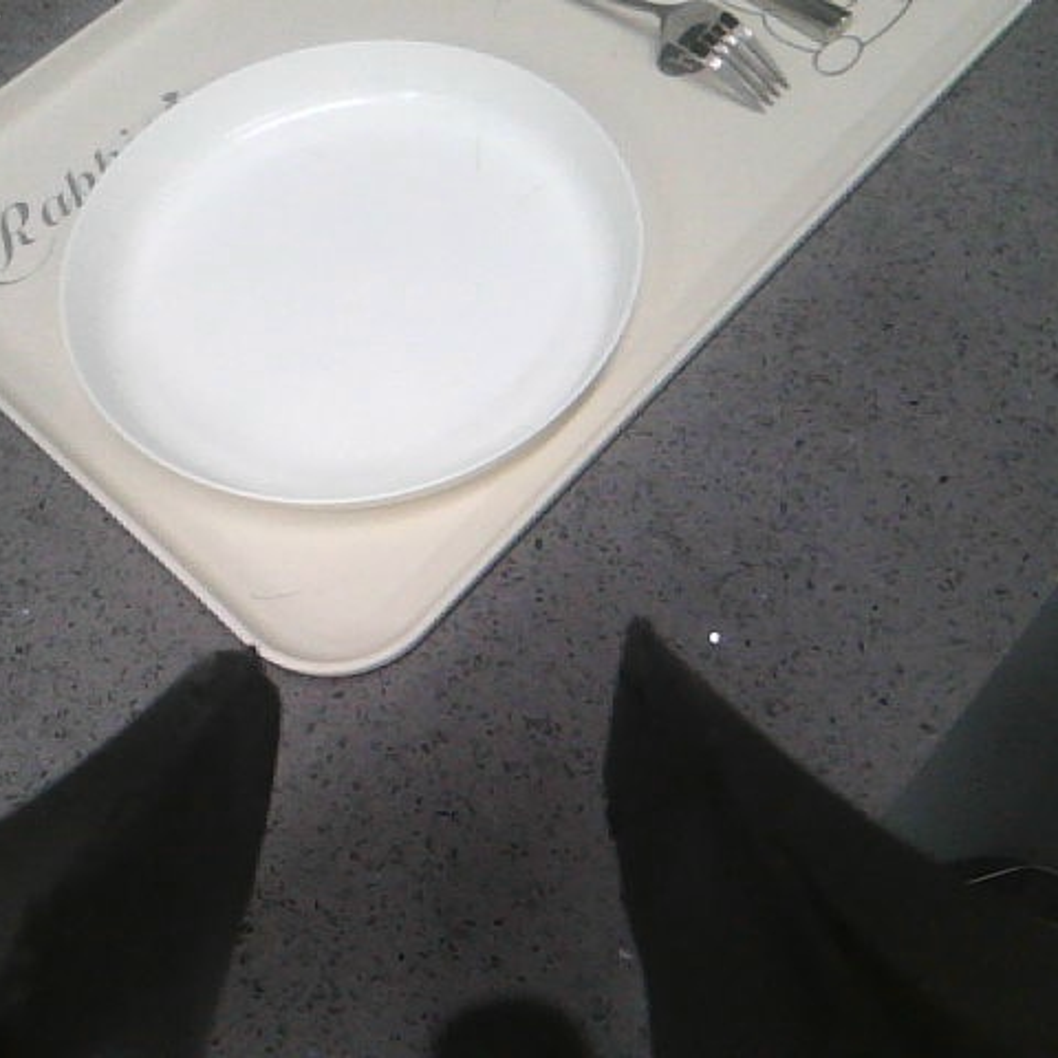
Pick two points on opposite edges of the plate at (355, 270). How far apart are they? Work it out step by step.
True size ≈ 18.4 cm
Opposite edges: (62, 273), (638, 273)
Apparent size = 638 - 62 = 576 px
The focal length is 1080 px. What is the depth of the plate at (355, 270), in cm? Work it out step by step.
Distance from the camera = focal length × true size / apparent size = 1080 × 18.4 / 576 = 34.5 cm
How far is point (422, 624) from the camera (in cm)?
29.2
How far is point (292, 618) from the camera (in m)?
0.303
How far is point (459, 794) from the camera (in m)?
0.277
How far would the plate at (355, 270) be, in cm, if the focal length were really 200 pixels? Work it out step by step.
Distance from the camera = focal length × true size / apparent size = 200 × 18.4 / 576 = 6.4 cm
